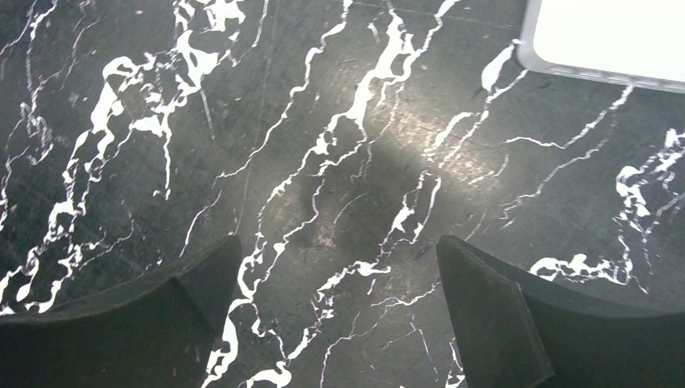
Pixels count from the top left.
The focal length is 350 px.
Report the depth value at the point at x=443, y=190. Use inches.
8.3 in
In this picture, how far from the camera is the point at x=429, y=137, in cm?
20.6 cm
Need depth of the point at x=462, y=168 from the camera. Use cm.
20.7 cm
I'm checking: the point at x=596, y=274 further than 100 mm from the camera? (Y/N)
Y
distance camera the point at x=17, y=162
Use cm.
23.0 cm
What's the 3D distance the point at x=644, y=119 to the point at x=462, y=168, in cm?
10.3 cm
